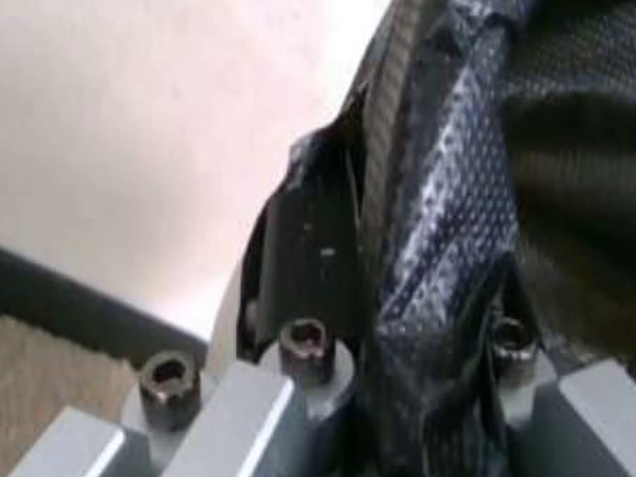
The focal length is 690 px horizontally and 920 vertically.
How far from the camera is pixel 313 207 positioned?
0.409ft

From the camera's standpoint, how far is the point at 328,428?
9.8 cm

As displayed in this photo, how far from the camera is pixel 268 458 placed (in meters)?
0.084

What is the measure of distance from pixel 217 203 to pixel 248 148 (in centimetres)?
4.8

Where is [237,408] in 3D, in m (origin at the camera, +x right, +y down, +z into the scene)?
(-0.010, 0.016, 0.087)

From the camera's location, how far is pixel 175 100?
41.1 centimetres

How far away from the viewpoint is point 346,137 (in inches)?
5.20

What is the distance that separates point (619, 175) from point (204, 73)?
28.3cm

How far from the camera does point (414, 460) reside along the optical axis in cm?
9.4

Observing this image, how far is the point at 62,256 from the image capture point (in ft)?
1.658

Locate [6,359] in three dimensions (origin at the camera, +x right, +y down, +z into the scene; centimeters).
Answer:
(-24.1, 7.0, 53.3)

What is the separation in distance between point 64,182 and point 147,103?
0.273 feet

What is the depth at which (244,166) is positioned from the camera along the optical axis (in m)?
0.458

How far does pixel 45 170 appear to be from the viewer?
442 millimetres

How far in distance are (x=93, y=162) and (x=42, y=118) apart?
40 mm

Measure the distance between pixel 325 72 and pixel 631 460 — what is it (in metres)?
0.343

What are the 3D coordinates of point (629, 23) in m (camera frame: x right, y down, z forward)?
(0.071, -0.037, 0.155)

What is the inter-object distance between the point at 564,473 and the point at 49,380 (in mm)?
526
